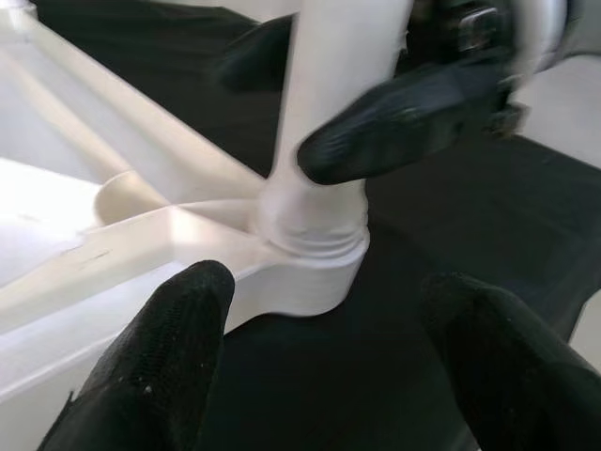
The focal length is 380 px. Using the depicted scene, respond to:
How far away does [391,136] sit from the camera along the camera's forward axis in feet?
0.352

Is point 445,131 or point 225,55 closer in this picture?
point 445,131

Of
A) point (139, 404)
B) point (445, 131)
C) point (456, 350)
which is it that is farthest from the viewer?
point (445, 131)

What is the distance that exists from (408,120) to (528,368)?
68 mm

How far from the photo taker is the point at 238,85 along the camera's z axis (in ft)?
0.547

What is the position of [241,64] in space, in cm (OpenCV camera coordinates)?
(-2.7, -6.9, 16.3)

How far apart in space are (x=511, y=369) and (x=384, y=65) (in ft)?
0.332

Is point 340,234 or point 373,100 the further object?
point 340,234

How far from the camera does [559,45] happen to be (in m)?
0.144

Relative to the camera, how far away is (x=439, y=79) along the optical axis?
4.46 inches

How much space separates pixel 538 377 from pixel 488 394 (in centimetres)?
1.3

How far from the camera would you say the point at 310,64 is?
5.21 inches

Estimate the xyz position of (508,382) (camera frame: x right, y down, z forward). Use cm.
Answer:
(3.6, 2.8, 6.8)

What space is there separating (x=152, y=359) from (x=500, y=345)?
6.1 centimetres

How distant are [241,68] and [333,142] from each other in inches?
3.19

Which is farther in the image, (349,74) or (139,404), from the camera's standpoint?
(349,74)

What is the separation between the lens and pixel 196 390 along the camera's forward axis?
0.239 ft

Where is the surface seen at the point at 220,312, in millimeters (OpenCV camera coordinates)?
(-20, 20, 91)

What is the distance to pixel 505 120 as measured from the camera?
5.27 inches

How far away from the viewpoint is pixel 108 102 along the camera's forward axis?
0.267 meters

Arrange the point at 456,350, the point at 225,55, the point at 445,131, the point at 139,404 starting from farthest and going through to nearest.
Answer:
the point at 225,55 → the point at 445,131 → the point at 456,350 → the point at 139,404

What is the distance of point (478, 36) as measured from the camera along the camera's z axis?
5.08 inches

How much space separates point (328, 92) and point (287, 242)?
74 millimetres
